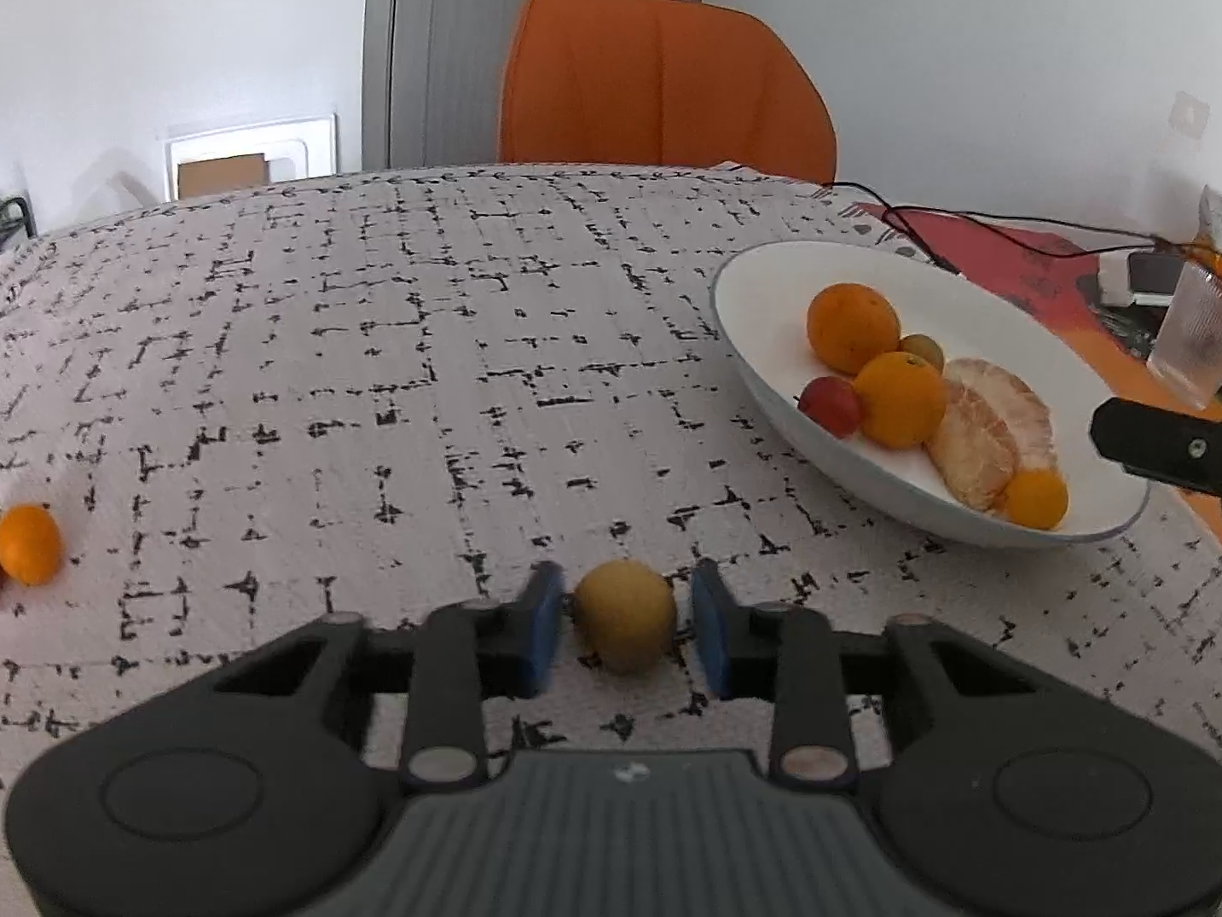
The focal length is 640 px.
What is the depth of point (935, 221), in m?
0.57
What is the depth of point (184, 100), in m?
1.12
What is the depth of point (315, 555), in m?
0.17
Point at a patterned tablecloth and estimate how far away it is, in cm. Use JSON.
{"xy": [338, 337], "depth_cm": 24.2}
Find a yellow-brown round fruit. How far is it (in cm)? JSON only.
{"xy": [624, 616], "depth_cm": 14.1}
